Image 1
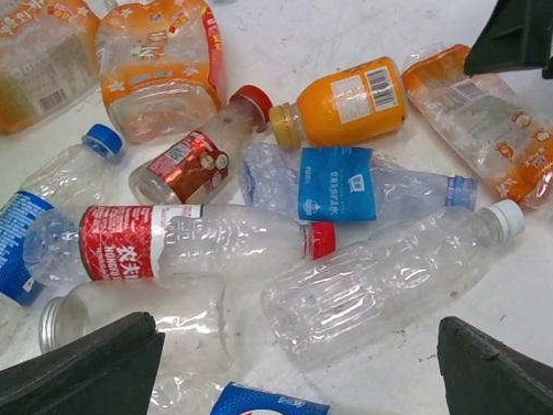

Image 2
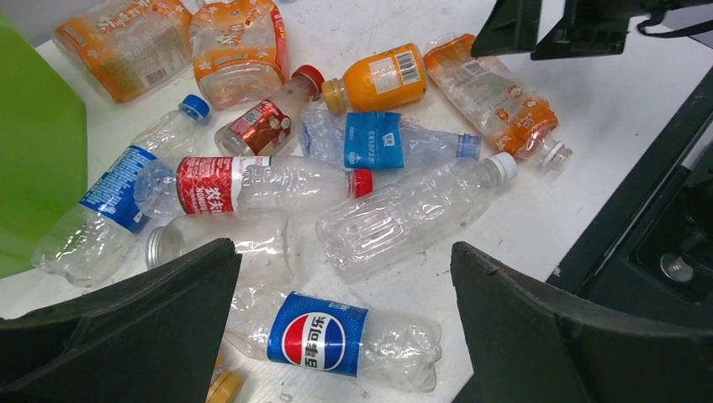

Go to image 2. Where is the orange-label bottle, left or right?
right

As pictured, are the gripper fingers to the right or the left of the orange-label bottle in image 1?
left

